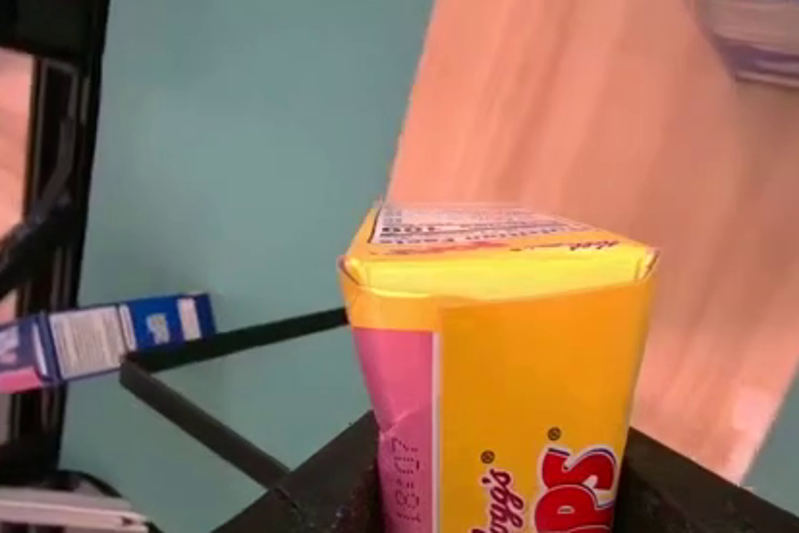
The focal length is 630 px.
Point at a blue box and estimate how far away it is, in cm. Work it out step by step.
Pixel: (55, 348)
Edges: (90, 308), (104, 372)
Size in pixels = √((104 − 90)² + (372 − 308)²) = 66 px
Physical size ≈ 3.9 cm
Distance from the camera = focal length × physical size / size in pixels = 630 × 3.9 / 66 = 37.2 cm
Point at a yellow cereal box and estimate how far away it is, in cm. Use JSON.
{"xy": [496, 292], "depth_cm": 7.0}
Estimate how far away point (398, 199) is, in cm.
30.5
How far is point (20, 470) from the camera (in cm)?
53.3
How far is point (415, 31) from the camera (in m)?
0.33
